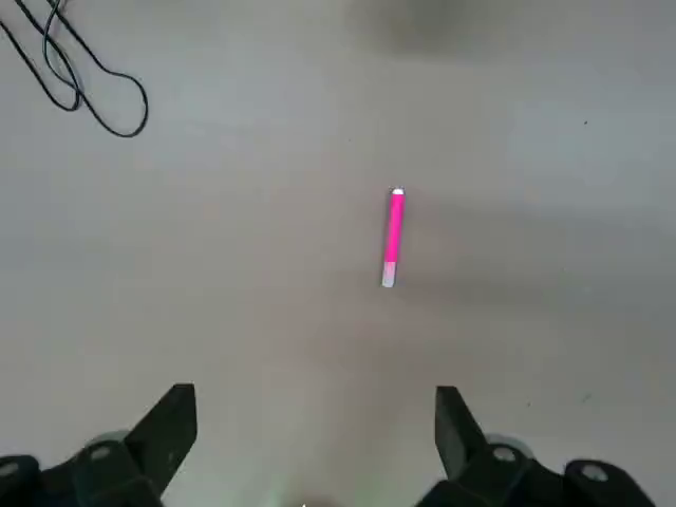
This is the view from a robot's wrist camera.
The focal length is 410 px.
What's the as-the-crow-flies distance from point 70,261 to point 467,216, in cm? Return JSON.
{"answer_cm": 55.6}
What's the 3D distance point 287,38 to point 483,298, in cm? Return JSON.
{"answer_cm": 42.6}
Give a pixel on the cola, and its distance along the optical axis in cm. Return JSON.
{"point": null, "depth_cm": null}
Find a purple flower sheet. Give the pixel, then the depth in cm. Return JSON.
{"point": null, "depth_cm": null}
